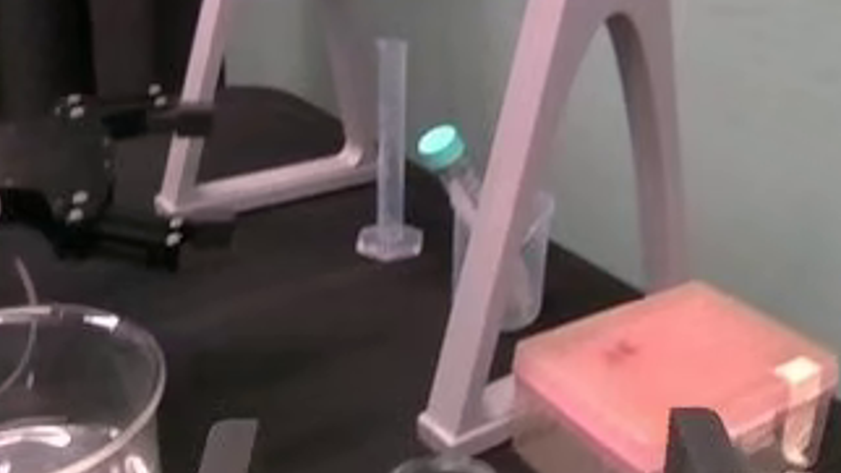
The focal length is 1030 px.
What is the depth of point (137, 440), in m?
0.281
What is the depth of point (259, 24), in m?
1.513
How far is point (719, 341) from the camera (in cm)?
44.9
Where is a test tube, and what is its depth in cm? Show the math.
Pixel: (390, 239)
Endpoints: (389, 40), (389, 260)
Size in pixels = 260 - 40 = 220 px
Real size ~ 13.5 cm
Depth = focal length * real size / size in pixels = 1030 * 13.5 / 220 = 63.2 cm
